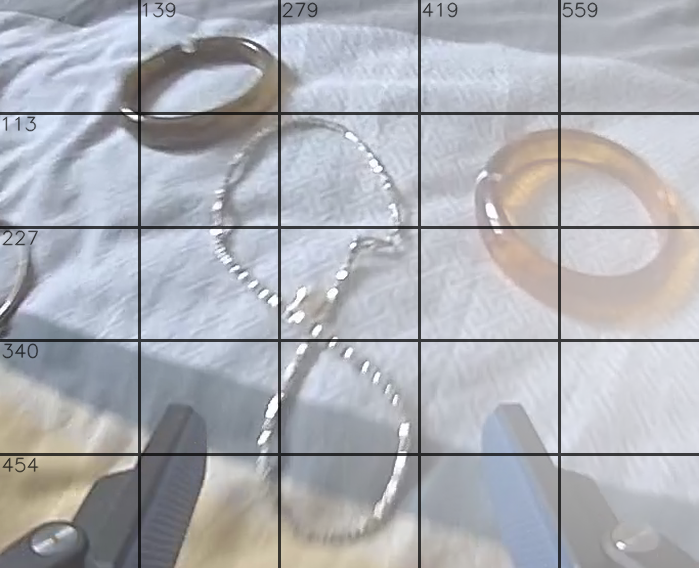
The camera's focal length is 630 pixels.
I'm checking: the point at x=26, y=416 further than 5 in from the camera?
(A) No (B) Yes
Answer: B
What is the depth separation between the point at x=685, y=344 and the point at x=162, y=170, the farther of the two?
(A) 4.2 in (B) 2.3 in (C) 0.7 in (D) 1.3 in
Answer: B
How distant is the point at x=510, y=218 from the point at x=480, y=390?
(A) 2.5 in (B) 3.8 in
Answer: A
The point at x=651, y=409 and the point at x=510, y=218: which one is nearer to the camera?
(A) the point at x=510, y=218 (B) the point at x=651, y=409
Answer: B
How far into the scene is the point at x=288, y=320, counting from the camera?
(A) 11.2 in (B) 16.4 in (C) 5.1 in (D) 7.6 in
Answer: D
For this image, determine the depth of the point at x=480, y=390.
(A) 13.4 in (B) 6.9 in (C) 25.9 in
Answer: B
